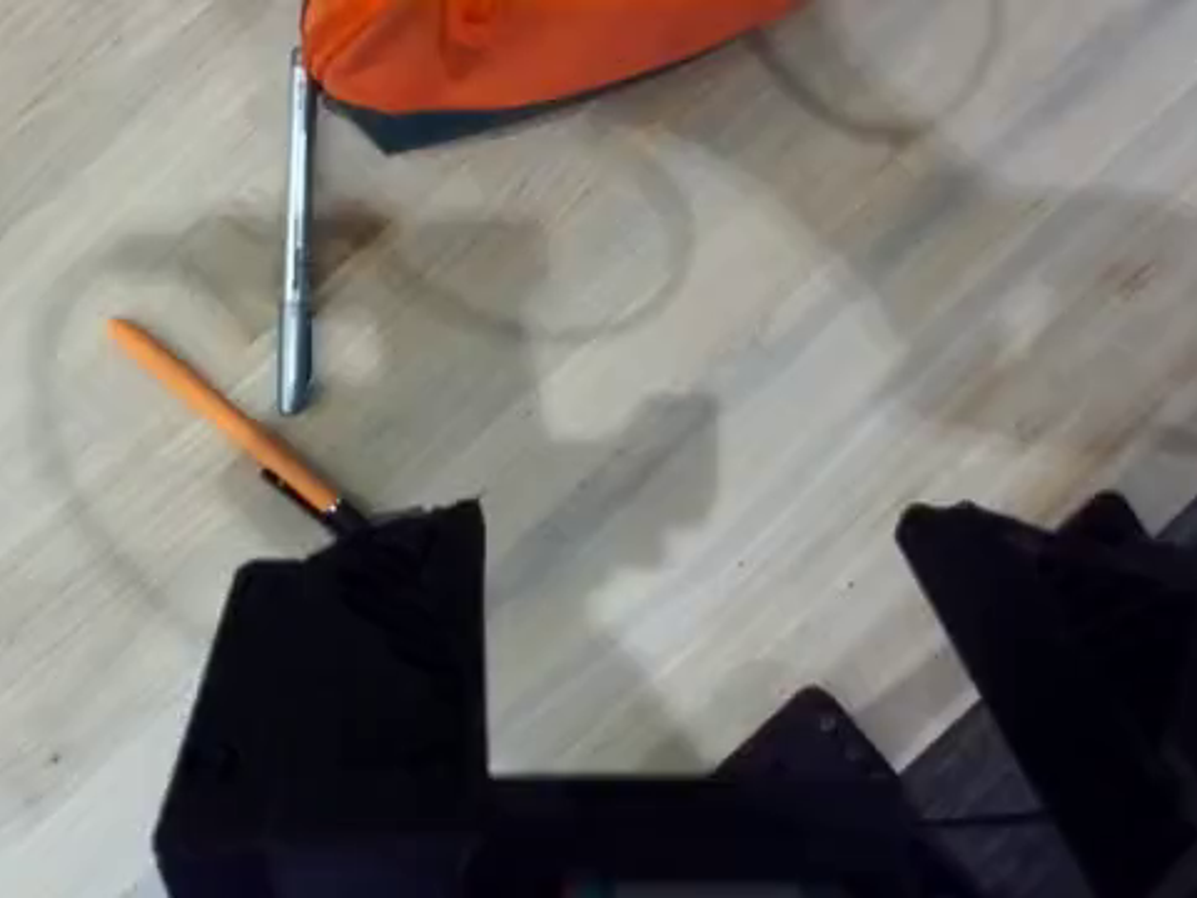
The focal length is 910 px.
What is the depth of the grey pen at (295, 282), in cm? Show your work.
True span ~ 14.2 cm
Opposite edges: (293, 412), (300, 51)
Span in pixels = sqrt((300 - 293)**2 + (412 - 51)**2) = 361 px
Distance from the camera = focal length * true span / span in pixels = 910 * 14.2 / 361 = 35.8 cm
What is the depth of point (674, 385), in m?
0.404
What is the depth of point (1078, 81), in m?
0.417
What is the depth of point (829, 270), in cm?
40.9
